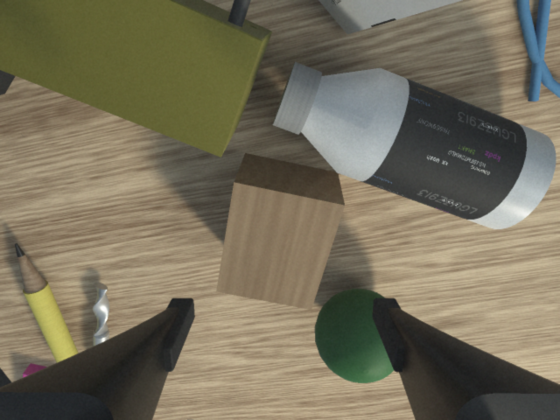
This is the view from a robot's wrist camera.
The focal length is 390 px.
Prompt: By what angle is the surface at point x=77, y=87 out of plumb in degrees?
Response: About 90 degrees

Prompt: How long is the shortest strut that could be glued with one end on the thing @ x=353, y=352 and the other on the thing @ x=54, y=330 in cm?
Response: About 18.4 centimetres

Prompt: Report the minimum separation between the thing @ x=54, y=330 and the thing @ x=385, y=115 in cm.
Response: About 18.9 centimetres

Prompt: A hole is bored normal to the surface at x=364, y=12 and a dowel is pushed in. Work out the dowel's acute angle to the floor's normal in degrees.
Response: About 80 degrees

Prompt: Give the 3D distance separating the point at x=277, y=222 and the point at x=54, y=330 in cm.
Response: About 19.8 centimetres

